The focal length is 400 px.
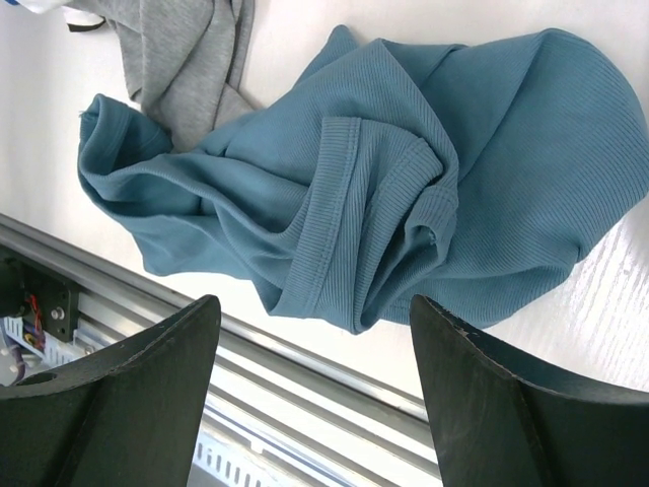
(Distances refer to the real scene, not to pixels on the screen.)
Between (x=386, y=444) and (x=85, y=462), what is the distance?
24.8 centimetres

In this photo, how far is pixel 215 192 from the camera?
0.24 m

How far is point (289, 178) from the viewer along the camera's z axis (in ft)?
0.75

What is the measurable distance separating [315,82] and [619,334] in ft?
0.68

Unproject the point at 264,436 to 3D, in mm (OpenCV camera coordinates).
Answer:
(-50, 156, 326)

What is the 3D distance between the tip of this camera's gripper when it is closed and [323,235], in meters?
0.05

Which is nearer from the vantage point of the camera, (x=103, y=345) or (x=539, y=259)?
(x=539, y=259)

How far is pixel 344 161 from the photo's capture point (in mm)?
193

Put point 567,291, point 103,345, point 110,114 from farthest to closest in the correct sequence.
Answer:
point 103,345
point 110,114
point 567,291

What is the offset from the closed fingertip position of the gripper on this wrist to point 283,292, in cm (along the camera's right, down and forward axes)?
(-1.8, 0.4, 6.2)

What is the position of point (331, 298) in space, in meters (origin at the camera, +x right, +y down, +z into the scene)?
(0.003, 0.027, 0.205)

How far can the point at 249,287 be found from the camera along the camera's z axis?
0.31 m

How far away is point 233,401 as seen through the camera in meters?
0.34

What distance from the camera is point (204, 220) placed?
0.26m

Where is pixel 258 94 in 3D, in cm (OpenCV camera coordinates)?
(-4.7, -10.8, 28.1)

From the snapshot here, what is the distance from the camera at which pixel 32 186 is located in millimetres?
429

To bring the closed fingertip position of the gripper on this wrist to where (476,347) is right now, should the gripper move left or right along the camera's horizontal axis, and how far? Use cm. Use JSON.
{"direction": "right", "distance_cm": 3.9}

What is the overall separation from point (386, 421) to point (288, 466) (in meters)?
0.10

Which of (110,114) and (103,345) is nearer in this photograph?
(110,114)

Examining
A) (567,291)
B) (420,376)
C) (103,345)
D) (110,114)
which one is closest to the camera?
(420,376)

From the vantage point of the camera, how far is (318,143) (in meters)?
0.21

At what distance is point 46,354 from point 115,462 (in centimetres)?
49.2

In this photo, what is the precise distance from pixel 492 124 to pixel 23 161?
0.47 metres

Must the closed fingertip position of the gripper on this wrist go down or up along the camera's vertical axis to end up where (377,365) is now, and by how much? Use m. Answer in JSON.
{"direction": "down", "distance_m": 0.061}

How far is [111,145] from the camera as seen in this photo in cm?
25.8

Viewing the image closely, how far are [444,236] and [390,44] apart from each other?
0.12 metres

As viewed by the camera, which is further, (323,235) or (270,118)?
(270,118)
